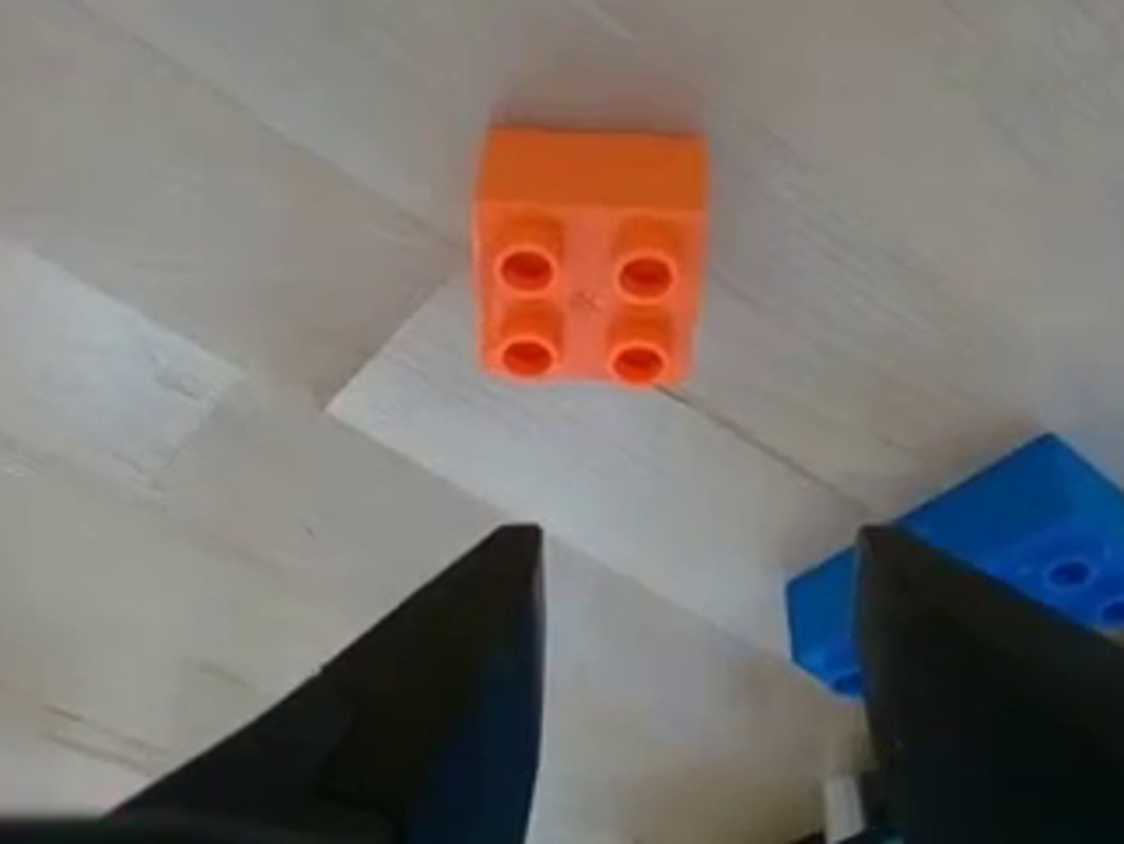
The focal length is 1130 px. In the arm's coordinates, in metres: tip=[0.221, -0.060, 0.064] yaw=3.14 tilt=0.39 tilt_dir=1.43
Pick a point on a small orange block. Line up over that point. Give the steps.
Small orange block: pixel (590, 197)
Spot straight below the gripper: (707, 197)
Offset right in the image: about -0.017 m
Offset up in the image: about 0.002 m
Image right, in the arm's axes = (cos(yaw), sin(yaw)) = (cos(3.14), sin(3.14)) = (-1.000, 0.002)
Image up, in the arm's axes = (-sin(yaw), cos(yaw)) = (-0.002, -1.000)
Move = offset right * image right + offset up * image up = -0.017 * (-1.000, 0.002) + 0.002 * (-0.002, -1.000) = (0.017, -0.002) m
New position = tip + move = (0.221, -0.060) + (0.017, -0.002) = (0.238, -0.062) m
Length of the move = sqrt(0.017^2 + (-0.002)^2) = 0.017 m
Lined up before moving (within 0.02 m)? 0.017 < 0.02, so yes
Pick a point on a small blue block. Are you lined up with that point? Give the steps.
Small blue block: pixel (1034, 520)
Spot straight below the gripper: (707, 197)
Offset right in the image: about 0.062 m
Offset up in the image: about -0.066 m
Image right, in the arm's axes = (cos(yaw), sin(yaw)) = (cos(3.14), sin(3.14)) = (-1.000, 0.002)
Image up, in the arm's axes = (-sin(yaw), cos(yaw)) = (-0.002, -1.000)
Move = offset right * image right + offset up * image up = 0.062 * (-1.000, 0.002) + (-0.066) * (-0.002, -1.000) = (-0.062, 0.066) m
New position = tip + move = (0.221, -0.060) + (-0.062, 0.066) = (0.159, 0.006) m
Length of the move = sqrt((-0.062)^2 + 0.066^2) = 0.091 m
Lined up (within 0.02 m)? 0.091 >= 0.02, so no
